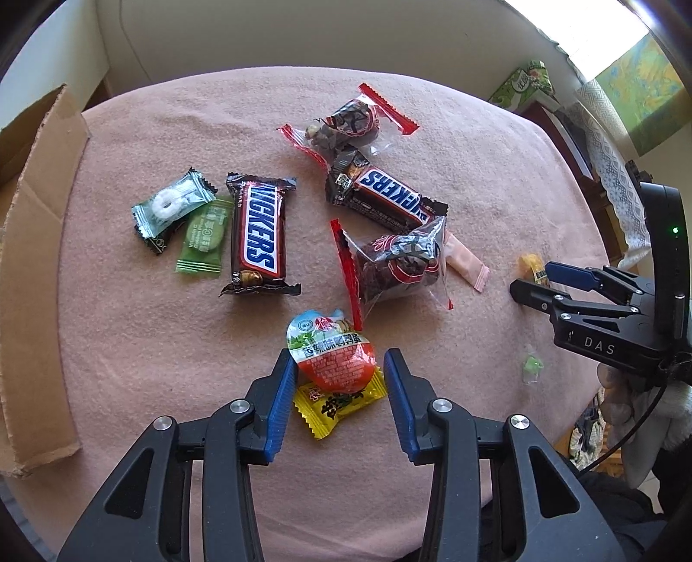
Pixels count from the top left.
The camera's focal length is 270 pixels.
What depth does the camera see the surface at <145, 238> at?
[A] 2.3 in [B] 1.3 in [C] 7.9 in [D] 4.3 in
[D] 4.3 in
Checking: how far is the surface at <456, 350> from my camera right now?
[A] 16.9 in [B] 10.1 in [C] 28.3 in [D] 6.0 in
[D] 6.0 in
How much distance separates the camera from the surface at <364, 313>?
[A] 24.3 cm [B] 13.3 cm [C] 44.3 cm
[B] 13.3 cm
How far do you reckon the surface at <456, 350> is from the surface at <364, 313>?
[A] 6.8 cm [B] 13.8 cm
[A] 6.8 cm
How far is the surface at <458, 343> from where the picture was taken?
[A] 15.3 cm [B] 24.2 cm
[A] 15.3 cm
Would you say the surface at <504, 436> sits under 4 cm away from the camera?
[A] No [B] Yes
[A] No
